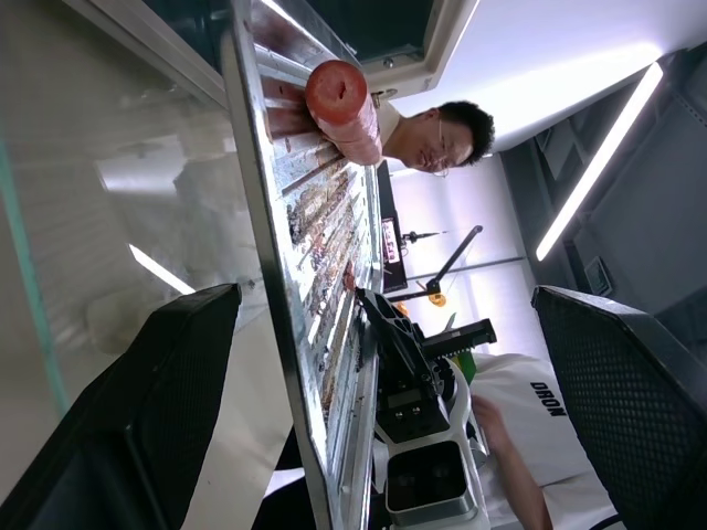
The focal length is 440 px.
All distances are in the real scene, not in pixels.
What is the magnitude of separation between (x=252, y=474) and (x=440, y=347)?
0.141 metres

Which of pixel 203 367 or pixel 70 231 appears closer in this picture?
pixel 203 367

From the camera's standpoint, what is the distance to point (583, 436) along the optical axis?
3.19 inches

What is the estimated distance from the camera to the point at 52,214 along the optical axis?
0.519ft

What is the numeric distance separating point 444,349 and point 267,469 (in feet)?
0.463

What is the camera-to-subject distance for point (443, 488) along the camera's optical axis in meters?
0.224

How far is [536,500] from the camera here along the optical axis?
81.6cm

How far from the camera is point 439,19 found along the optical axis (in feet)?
1.039

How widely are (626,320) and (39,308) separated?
0.559 ft

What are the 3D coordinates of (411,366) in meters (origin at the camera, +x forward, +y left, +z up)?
(0.239, -0.032, -0.055)

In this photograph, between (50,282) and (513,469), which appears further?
(513,469)

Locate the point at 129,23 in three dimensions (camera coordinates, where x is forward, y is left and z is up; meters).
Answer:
(0.205, 0.106, 0.116)

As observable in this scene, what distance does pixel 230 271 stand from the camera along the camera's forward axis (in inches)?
11.43

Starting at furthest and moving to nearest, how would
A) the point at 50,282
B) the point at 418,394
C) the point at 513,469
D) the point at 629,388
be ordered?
the point at 513,469, the point at 418,394, the point at 50,282, the point at 629,388

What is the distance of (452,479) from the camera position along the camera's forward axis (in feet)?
0.744

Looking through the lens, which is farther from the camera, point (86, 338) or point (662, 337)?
point (86, 338)

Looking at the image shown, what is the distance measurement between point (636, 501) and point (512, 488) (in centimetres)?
89.1

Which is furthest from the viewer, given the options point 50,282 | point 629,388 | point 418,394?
point 418,394

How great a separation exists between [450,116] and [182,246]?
0.850 metres

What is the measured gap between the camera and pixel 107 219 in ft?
0.611

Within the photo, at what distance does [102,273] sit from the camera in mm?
179

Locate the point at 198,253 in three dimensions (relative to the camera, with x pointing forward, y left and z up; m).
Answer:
(0.254, 0.090, 0.008)

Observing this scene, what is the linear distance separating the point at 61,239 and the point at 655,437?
18.5cm
